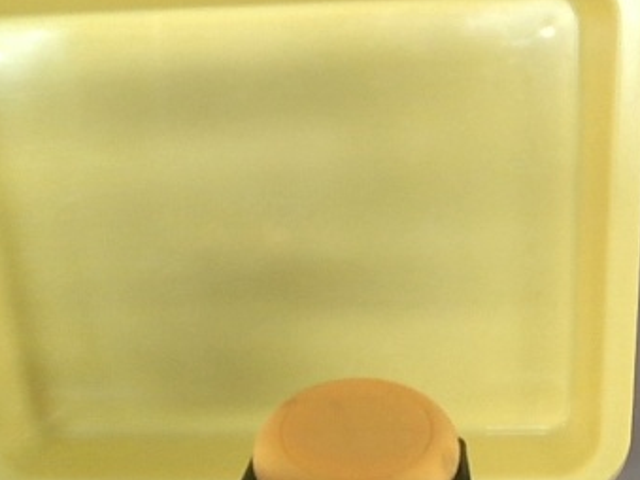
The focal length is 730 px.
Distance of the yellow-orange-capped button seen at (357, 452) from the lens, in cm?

13.1 centimeters.

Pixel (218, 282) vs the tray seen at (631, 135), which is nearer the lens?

The tray seen at (631, 135).

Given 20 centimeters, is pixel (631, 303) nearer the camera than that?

No.

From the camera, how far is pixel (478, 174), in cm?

32.6 centimeters.

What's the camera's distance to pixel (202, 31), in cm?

32.8 centimeters.

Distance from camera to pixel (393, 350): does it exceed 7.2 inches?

Yes.

